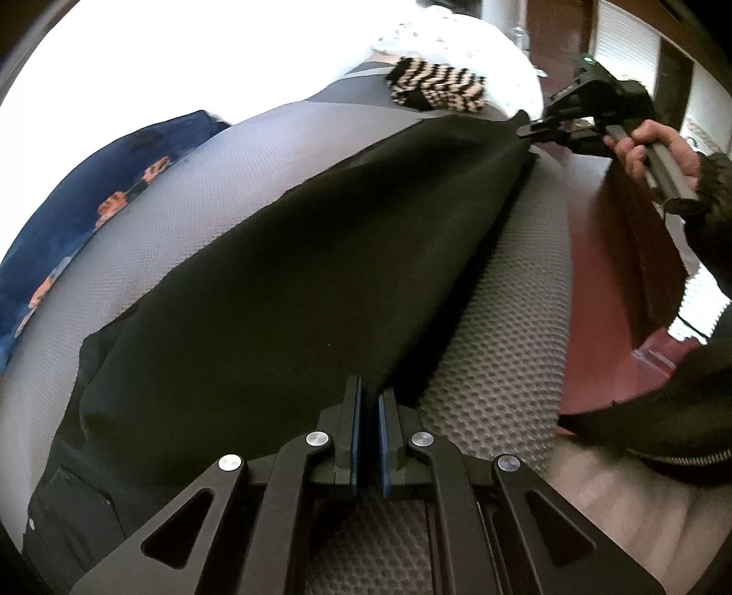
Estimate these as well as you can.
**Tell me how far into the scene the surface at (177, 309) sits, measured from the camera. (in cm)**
15.6 cm

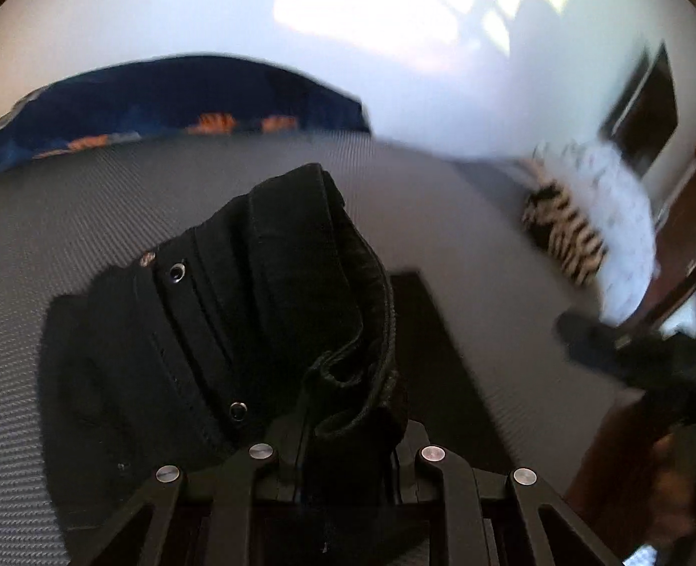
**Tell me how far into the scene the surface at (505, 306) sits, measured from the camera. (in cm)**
32.5 cm

